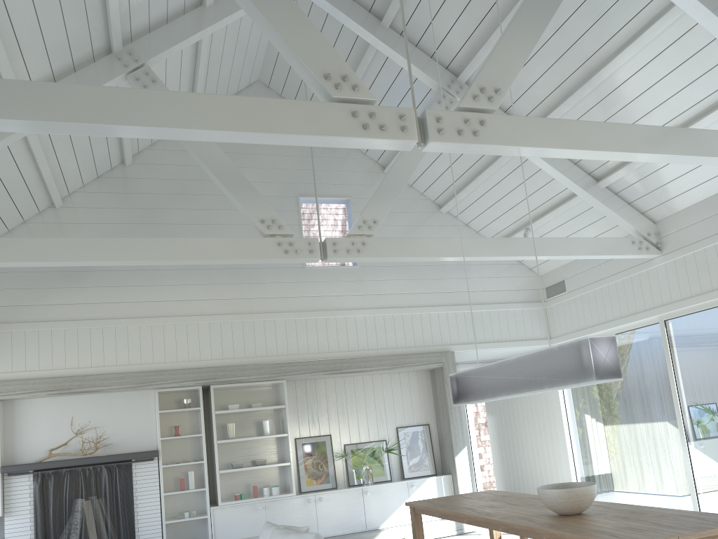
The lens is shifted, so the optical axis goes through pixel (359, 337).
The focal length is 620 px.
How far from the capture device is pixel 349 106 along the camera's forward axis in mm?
3520

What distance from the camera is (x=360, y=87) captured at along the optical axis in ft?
11.7

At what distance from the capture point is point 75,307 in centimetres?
721

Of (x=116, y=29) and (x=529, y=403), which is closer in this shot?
(x=116, y=29)

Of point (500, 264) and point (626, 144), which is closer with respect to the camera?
point (626, 144)

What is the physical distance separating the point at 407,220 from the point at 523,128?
491 centimetres

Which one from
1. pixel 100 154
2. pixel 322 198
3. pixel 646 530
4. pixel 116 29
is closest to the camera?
pixel 646 530

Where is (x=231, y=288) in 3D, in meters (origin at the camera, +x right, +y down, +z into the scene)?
(-1.61, -0.61, 7.81)

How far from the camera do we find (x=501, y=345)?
29.0 ft

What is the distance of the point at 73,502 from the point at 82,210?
350cm

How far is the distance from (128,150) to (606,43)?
5.29 metres

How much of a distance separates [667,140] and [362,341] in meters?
4.71

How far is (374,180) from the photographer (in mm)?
8704

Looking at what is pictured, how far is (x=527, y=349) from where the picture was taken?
30.3 ft

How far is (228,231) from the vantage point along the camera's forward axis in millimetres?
7932

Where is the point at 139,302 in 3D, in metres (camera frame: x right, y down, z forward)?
(-2.64, -0.42, 7.44)

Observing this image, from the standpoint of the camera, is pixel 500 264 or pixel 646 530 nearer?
pixel 646 530

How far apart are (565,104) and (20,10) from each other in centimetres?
484

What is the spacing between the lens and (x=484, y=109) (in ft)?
12.6

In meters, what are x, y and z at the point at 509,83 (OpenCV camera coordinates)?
(0.95, -1.60, 3.90)

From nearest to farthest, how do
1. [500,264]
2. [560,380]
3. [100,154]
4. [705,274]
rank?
[560,380] → [705,274] → [100,154] → [500,264]

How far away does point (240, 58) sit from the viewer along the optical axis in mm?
7521

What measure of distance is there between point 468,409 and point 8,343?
26.1 ft
